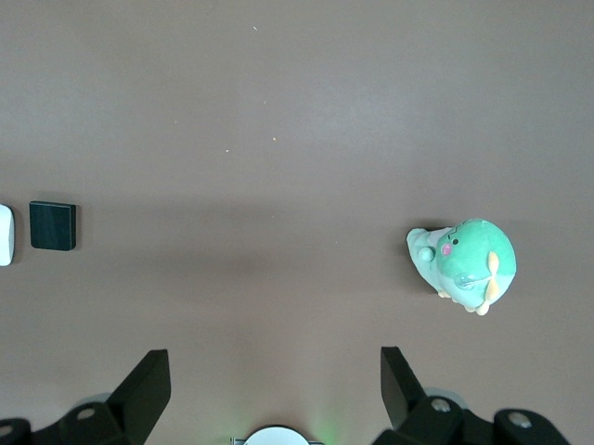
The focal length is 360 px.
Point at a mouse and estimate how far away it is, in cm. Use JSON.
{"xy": [5, 234], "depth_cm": 61.7}
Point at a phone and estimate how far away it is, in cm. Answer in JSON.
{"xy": [54, 226], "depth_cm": 62.6}
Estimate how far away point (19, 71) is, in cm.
59.2
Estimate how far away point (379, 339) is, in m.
0.684
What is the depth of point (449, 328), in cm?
67.9
